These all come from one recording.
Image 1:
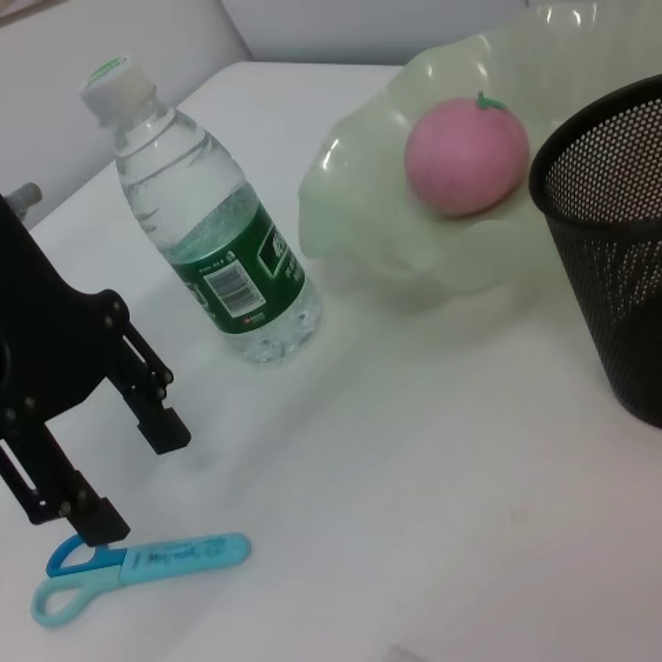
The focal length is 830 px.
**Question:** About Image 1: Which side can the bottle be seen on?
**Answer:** left

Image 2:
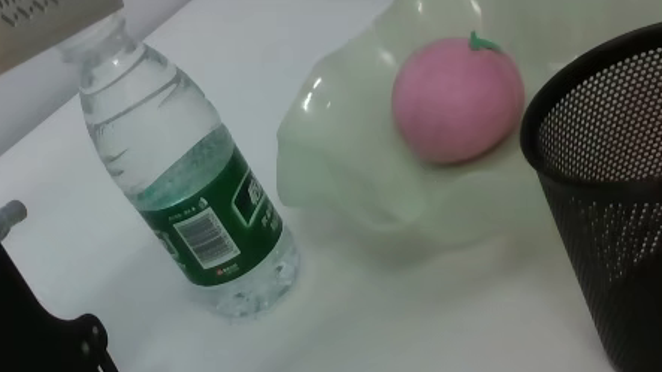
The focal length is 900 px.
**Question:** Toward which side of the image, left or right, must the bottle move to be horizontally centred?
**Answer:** right

